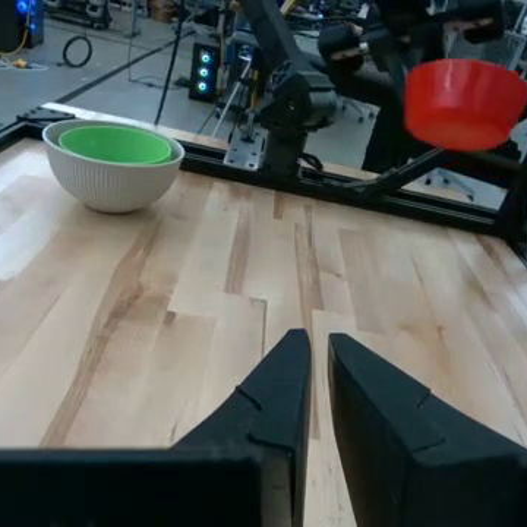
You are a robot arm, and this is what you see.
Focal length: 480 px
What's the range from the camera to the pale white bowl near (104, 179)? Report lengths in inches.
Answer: 18.7 inches
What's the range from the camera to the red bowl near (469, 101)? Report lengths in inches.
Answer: 16.4 inches
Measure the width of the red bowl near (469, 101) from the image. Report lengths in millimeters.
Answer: 107 millimeters
